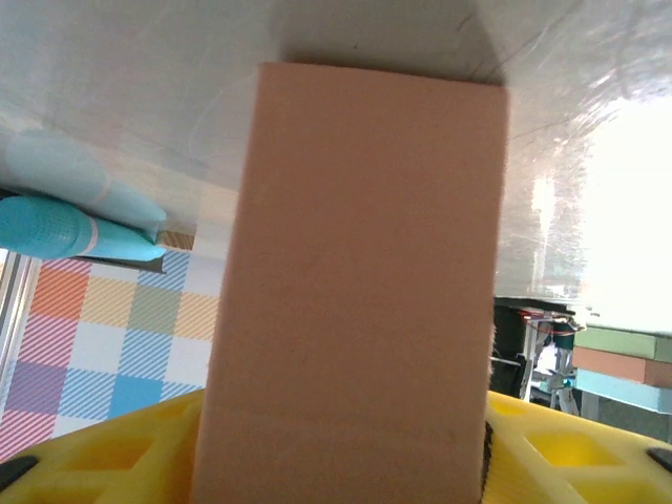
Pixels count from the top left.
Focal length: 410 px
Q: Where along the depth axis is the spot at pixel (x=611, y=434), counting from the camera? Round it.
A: 3 in
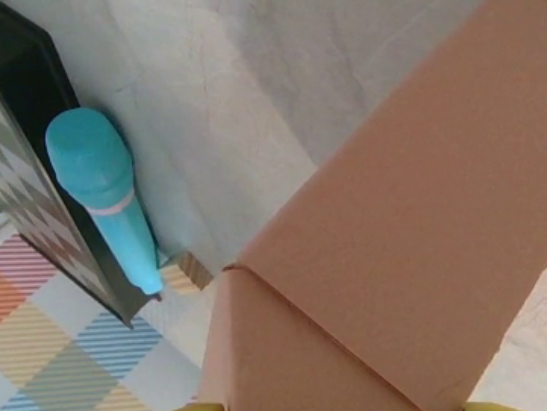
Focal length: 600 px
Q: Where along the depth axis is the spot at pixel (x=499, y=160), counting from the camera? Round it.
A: 4 in
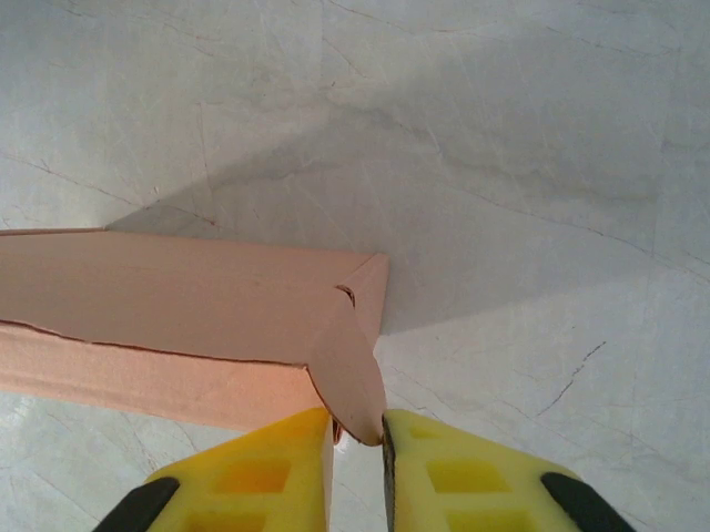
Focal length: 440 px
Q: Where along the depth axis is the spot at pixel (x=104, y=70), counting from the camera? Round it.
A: 9 in
